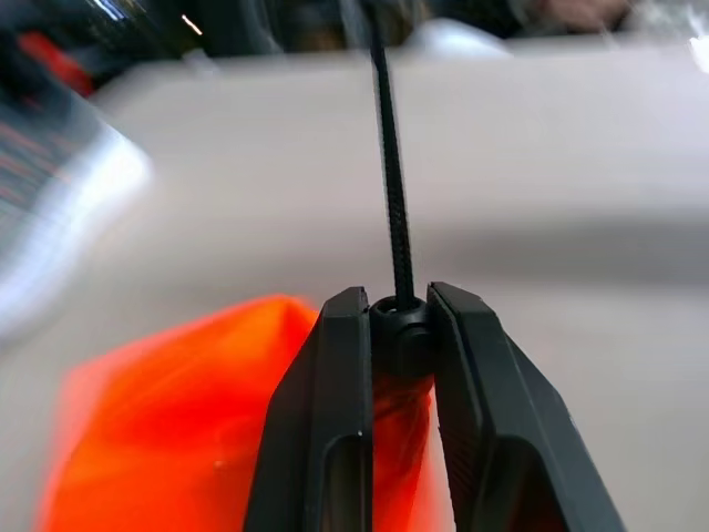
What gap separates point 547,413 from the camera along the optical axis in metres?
0.063

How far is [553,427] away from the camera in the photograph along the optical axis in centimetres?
6.1

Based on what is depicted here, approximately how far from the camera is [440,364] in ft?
0.275

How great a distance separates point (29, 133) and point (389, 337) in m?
0.401

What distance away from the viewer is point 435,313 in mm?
87

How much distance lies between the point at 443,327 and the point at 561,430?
2.7cm

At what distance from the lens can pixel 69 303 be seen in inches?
13.04

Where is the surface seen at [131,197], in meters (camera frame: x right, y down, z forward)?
(-0.221, -0.070, 0.431)

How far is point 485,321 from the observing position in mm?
76

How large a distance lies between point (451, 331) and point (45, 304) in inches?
13.49

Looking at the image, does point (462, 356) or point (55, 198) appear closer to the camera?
point (462, 356)

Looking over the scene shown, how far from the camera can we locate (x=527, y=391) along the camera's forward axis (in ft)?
0.211

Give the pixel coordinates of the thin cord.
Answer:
(390, 187)

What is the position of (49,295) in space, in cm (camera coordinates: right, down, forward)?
(-22.3, 2.0, 31.7)

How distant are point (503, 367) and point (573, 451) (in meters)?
0.014

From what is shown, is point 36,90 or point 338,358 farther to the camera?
point 36,90

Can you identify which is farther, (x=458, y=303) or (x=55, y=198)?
(x=55, y=198)

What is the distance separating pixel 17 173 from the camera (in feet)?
1.103
